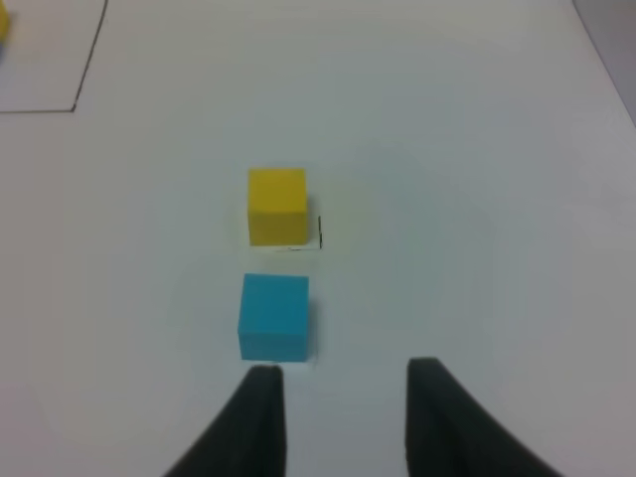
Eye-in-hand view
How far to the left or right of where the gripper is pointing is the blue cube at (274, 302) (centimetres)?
left: 2.3 centimetres

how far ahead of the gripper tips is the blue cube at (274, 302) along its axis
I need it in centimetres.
22.8 centimetres

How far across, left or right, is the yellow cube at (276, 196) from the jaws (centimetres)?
left: 2.4 centimetres

